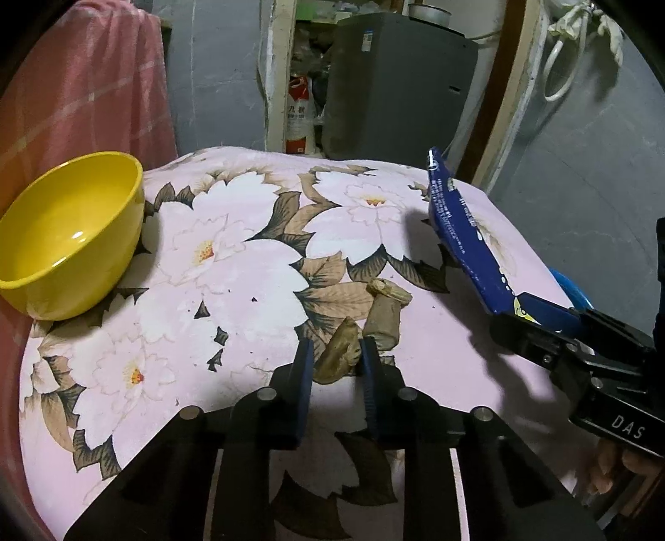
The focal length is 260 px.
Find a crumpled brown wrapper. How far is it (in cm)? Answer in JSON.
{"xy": [339, 354], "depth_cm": 11.9}
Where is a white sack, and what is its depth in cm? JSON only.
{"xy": [299, 117], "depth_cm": 120.4}
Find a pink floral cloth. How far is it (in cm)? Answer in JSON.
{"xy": [233, 266], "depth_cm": 14.6}
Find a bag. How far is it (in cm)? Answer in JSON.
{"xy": [466, 233], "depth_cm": 12.5}
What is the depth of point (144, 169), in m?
0.286
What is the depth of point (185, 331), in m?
0.121
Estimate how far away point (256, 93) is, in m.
0.411
